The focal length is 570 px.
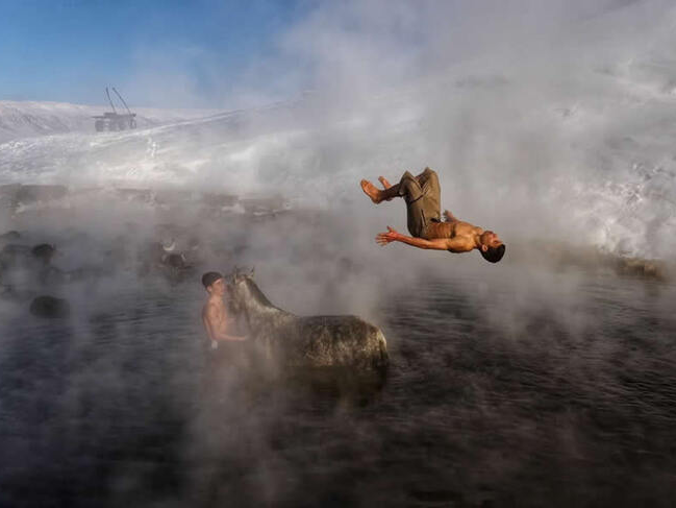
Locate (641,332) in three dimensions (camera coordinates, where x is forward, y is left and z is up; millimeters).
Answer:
(18453, -9797, -2524)

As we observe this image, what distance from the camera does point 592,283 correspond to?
27095 mm

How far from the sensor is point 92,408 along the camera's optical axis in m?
12.0

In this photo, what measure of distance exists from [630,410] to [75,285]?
23.1 metres

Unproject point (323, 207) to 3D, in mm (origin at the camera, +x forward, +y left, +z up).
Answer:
(52572, 1335, 4301)

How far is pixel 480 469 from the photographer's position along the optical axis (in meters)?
9.67

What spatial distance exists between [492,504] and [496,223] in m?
34.7

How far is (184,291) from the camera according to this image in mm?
24777

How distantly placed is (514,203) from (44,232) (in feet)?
119

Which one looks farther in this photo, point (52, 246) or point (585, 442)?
point (52, 246)

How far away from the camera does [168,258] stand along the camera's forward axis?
29447 millimetres

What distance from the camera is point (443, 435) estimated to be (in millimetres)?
10933

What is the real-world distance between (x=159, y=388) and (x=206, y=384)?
106 cm

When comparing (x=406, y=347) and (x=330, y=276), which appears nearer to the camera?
(x=406, y=347)

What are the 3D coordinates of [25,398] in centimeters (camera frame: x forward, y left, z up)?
(1247, 677, -314)

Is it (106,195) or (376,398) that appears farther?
(106,195)

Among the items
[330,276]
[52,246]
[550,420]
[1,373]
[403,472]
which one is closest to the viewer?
[403,472]

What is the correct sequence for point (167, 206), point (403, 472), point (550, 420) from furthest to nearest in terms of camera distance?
point (167, 206)
point (550, 420)
point (403, 472)

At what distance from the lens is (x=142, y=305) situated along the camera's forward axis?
2203 cm

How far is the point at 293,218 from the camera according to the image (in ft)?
156

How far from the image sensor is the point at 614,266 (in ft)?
104

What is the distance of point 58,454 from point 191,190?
168 feet

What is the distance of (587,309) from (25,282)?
80.8 ft
